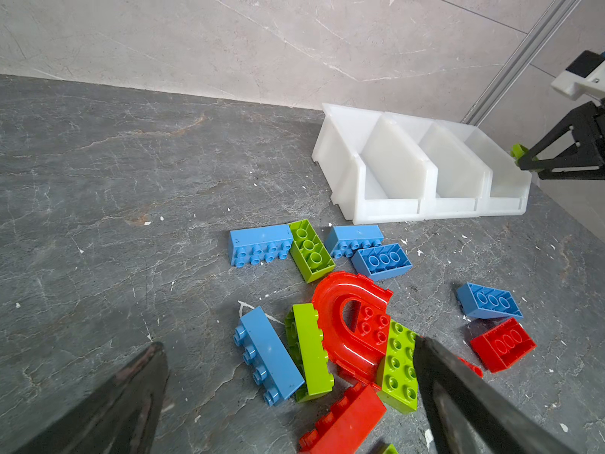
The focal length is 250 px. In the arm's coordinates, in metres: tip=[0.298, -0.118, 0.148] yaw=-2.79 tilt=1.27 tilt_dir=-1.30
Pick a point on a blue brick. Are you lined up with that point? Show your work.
Blue brick: at (276, 374)
Spot straight below the gripper: (248, 428)
Error right in the picture ≈ 0.013 m
Error up in the picture ≈ 0.025 m
Picture right, in the arm's axes = (cos(yaw), sin(yaw)) = (cos(-2.79), sin(-2.79)) = (-0.939, -0.344)
Picture up, in the arm's axes = (-sin(yaw), cos(yaw)) = (0.344, -0.939)
Move = error right · picture right + error up · picture up = 0.013 · (-0.939, -0.344) + 0.025 · (0.344, -0.939) = (-0.004, -0.028) m
Goal = tip + move = (0.298, -0.118) + (-0.004, -0.028) = (0.294, -0.146) m
Length of the move = √((-0.004)² + (-0.028)²) = 0.028 m
Lined up (within 0.02 m)? 0.028 ≥ 0.02, so no
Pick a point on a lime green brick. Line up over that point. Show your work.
Lime green brick: at (308, 355)
Spot straight below the gripper: (248, 428)
Error right in the picture ≈ 0.039 m
Error up in the picture ≈ 0.039 m
Picture right, in the arm's axes = (cos(yaw), sin(yaw)) = (cos(-2.79), sin(-2.79)) = (-0.939, -0.344)
Picture up, in the arm's axes = (-sin(yaw), cos(yaw)) = (0.344, -0.939)
Move = error right · picture right + error up · picture up = 0.039 · (-0.939, -0.344) + 0.039 · (0.344, -0.939) = (-0.023, -0.050) m
Goal = tip + move = (0.298, -0.118) + (-0.023, -0.050) = (0.275, -0.168) m
Length of the move = √((-0.023)² + (-0.050)²) = 0.055 m
Lined up before the move (within 0.02 m)? 0.055 ≥ 0.02, so no
